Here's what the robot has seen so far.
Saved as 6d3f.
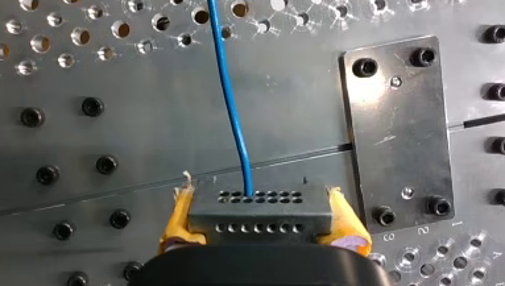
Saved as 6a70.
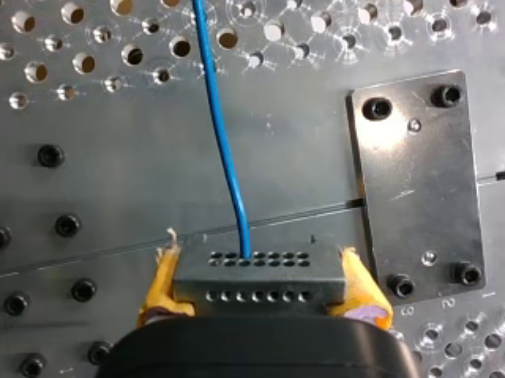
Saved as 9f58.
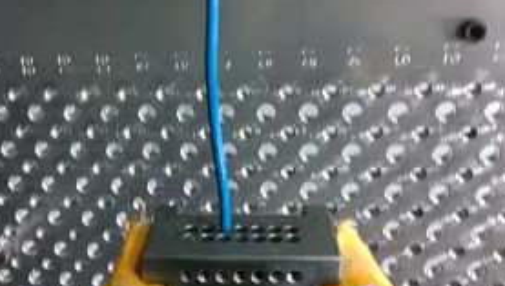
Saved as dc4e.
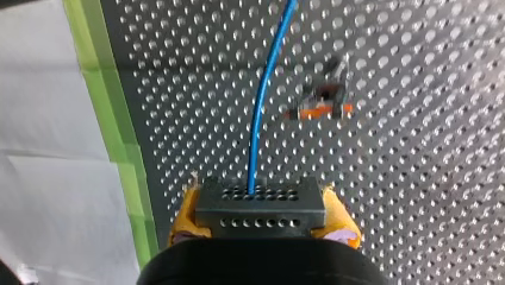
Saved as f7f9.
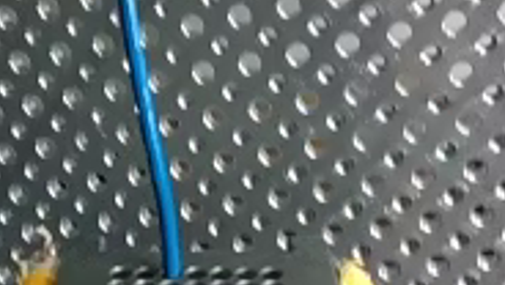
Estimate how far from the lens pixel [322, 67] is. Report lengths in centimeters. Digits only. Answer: 33.8
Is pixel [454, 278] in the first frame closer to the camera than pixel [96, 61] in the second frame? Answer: Nope
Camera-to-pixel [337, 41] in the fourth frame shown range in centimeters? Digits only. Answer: 34.1
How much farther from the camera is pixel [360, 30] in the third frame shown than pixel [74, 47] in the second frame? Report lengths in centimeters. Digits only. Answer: 4.6
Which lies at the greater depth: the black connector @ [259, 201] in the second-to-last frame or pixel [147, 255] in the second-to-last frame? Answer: pixel [147, 255] in the second-to-last frame
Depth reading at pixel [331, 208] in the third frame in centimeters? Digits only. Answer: 27.4
